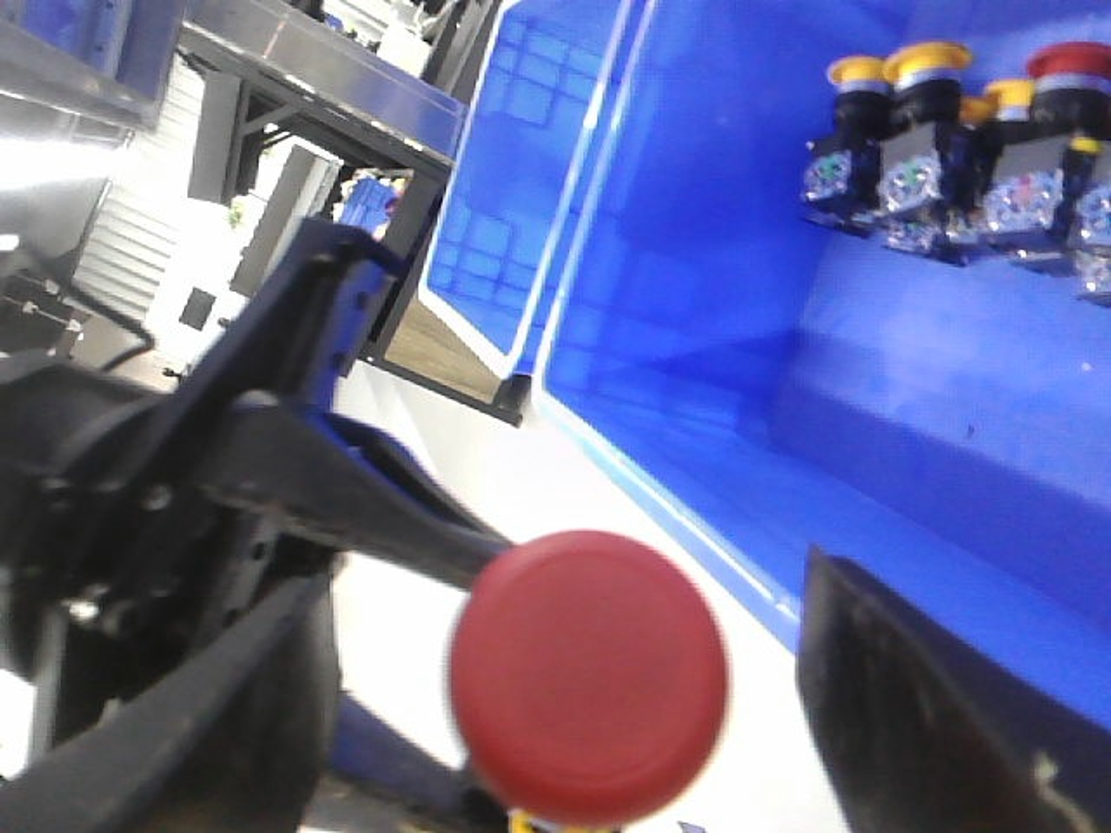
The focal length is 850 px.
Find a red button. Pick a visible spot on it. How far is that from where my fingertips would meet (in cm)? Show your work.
Where the fingertips would meet: pixel (571, 631), depth ≈ 11.7 cm
Red button: pixel (587, 655), depth ≈ 11.2 cm
Ahead = object depth - fingertip depth = 11.2 - 11.7 = -0.5 cm
Right of the fingertips ≈ 0.2 cm
Down from the fingertips ≈ 0.2 cm
Straight-line distance = √(ahead² + right² + down²) = √((-0.5)² + 0.2² + 0.2²) = 0.6 cm
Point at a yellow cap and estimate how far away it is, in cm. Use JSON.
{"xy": [931, 52], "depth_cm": 40.2}
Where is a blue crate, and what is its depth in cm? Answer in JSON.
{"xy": [792, 386], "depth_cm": 54.1}
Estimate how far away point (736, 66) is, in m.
0.494
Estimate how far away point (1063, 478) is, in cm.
36.3
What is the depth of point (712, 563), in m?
0.305
